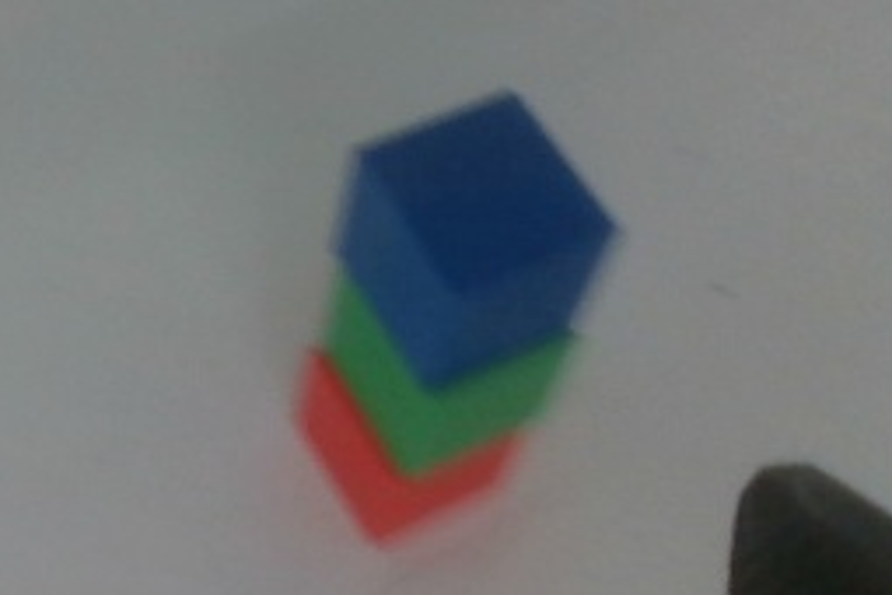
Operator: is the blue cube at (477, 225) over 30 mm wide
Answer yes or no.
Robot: yes
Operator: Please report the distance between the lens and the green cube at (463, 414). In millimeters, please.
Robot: 442 mm
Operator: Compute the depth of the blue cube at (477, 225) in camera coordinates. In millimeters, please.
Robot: 396 mm
